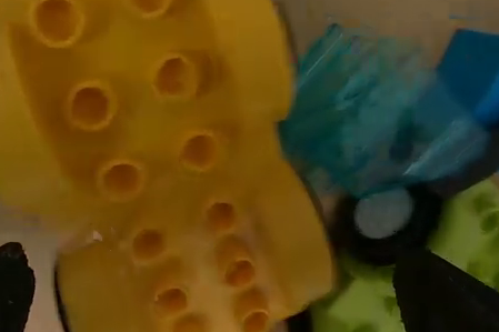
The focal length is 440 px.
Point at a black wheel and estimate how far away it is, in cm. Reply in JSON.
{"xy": [389, 223], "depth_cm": 11.1}
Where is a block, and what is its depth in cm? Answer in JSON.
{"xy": [119, 82], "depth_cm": 8.2}
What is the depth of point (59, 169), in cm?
8.0
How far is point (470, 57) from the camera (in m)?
0.118
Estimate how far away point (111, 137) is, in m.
0.084
